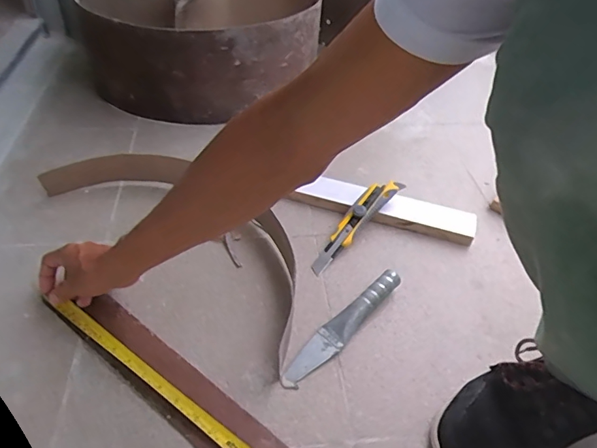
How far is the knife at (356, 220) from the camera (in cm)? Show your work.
Edge pixels: (395, 181), (311, 268)
Physical size across the line of sight ≈ 17.9 cm
Size in the image = √((395 - 311)² + (268 - 181)²) = 121 px
Focal length ≈ 450 px
Depth = focal length × physical size / size in the image = 450 × 17.9 / 121 = 66.6 cm
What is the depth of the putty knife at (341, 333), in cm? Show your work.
Edge pixels: (396, 272), (286, 381)
Physical size across the line of sight ≈ 19.0 cm
Size in the image = √((396 - 286)² + (381 - 272)²) = 155 px
Depth = focal length × physical size / size in the image = 450 × 19.0 / 155 = 55.2 cm
